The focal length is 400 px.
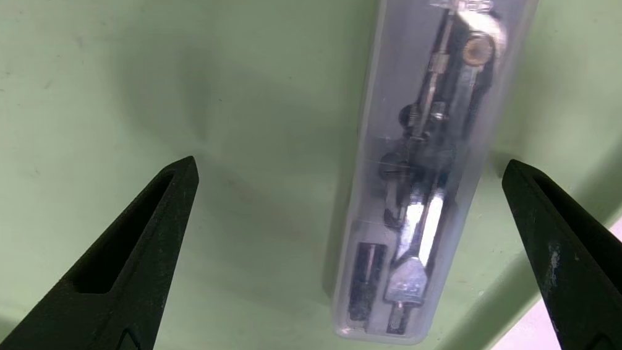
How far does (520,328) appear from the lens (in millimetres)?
162

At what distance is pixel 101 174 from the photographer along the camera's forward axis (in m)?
0.138

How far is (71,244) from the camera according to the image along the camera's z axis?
153 mm

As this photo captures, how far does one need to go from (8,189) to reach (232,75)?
0.095 m

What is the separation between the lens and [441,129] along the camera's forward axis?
0.111 meters

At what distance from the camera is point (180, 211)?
10.6 cm

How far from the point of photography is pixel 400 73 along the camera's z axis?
0.105 m

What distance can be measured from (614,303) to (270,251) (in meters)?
0.106

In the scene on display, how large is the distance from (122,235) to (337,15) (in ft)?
0.256

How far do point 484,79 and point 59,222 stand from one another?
152mm

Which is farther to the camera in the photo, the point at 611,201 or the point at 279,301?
the point at 279,301

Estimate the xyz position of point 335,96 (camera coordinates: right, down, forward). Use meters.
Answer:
(0.007, -0.023, 0.121)

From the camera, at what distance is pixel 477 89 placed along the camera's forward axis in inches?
4.17

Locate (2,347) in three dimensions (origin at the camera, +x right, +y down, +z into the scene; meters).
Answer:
(-0.048, 0.027, 0.061)

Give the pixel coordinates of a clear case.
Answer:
(440, 145)

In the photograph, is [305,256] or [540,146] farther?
[305,256]

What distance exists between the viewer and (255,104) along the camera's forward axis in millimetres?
123

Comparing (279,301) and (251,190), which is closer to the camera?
(251,190)
